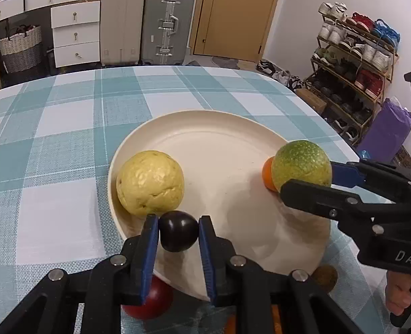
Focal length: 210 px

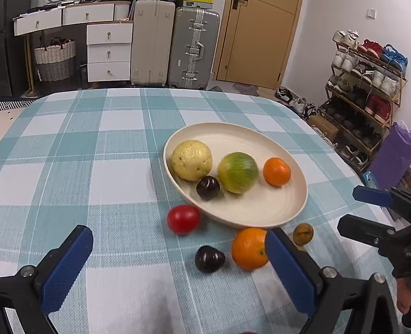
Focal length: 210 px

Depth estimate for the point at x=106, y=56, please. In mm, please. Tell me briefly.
1250 mm from the camera.

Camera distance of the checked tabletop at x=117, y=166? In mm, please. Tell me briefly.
I'd estimate 247 mm.

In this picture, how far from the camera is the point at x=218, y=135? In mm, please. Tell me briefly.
It's about 333 mm away.

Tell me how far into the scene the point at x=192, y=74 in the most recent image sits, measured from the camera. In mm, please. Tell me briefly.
1529 mm, roughly.

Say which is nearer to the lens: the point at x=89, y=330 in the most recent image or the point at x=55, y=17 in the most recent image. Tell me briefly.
The closer one is the point at x=89, y=330 in the most recent image.

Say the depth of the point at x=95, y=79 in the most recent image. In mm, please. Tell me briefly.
1336 mm.

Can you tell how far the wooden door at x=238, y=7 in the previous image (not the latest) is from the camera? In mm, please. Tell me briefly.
It's about 1642 mm away.

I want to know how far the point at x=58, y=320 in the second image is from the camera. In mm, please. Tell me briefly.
Estimated at 98 mm.

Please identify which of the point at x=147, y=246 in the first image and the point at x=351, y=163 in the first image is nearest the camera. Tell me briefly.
Looks like the point at x=147, y=246 in the first image.

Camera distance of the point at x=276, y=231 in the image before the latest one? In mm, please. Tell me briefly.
168 mm or so.

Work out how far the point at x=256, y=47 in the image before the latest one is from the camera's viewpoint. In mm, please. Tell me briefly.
Its depth is about 2086 mm.

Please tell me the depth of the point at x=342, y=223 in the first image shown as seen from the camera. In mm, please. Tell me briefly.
Around 97 mm.

